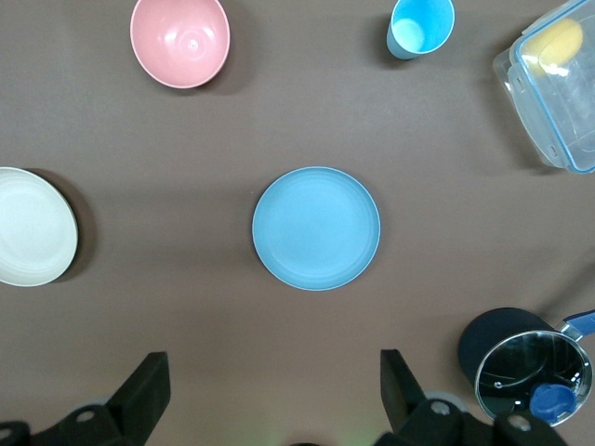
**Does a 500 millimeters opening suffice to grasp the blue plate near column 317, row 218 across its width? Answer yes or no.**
Yes.

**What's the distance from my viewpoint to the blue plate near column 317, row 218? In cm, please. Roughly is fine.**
57

